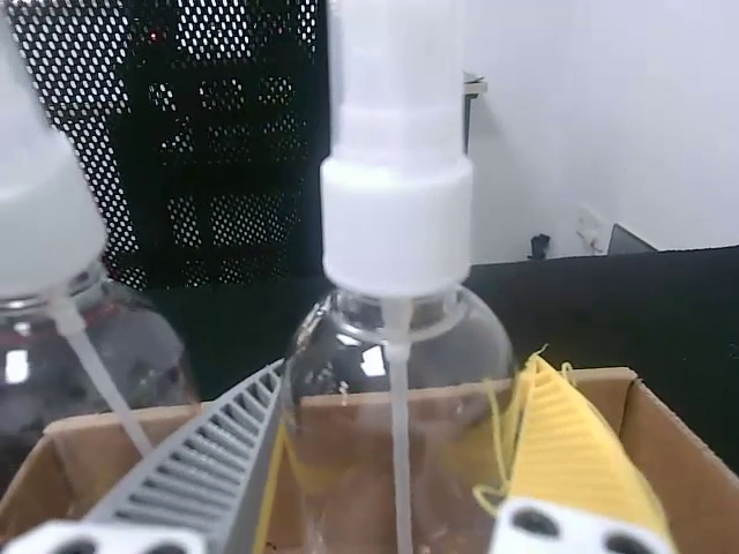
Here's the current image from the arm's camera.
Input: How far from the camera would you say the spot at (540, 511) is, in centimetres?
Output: 7
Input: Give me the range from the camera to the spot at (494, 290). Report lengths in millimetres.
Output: 307
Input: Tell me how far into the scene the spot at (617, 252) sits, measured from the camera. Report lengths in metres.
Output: 1.25
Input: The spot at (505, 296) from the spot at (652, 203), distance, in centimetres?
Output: 103
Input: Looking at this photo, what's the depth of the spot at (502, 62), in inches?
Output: 58
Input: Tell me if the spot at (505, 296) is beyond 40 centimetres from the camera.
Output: no
